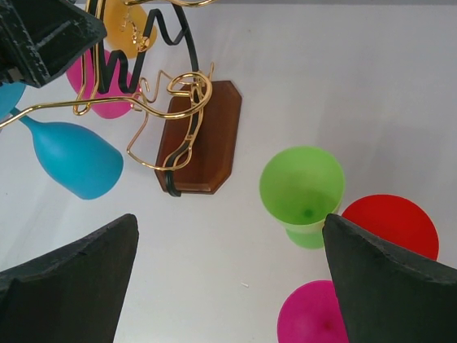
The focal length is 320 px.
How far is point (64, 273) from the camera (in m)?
0.08
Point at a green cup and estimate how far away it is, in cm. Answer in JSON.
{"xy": [302, 181], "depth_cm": 36.7}
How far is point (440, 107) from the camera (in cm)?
47.0
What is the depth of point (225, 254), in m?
0.48
